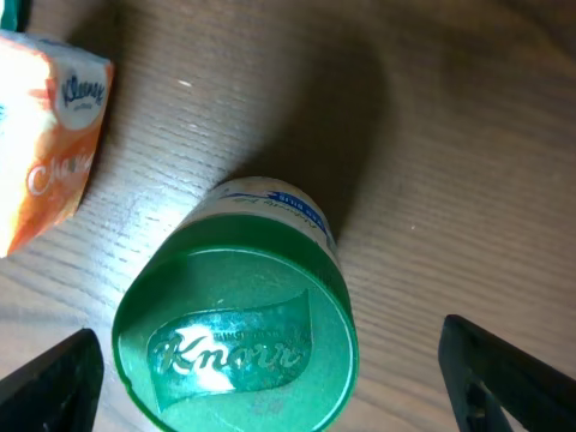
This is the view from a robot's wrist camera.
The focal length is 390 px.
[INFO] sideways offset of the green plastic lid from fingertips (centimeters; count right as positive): -0.6
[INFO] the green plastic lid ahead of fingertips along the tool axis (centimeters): 0.6
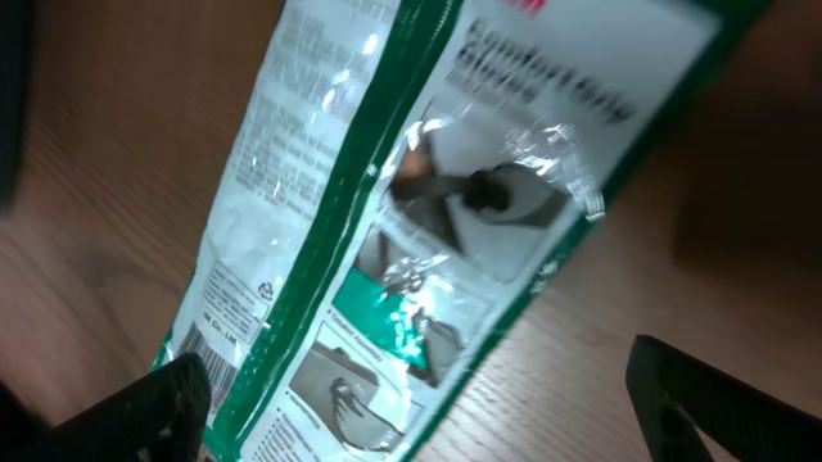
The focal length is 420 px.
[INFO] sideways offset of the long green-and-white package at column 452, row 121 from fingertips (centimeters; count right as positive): +1.4
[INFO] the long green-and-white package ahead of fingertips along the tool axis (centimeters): 5.9
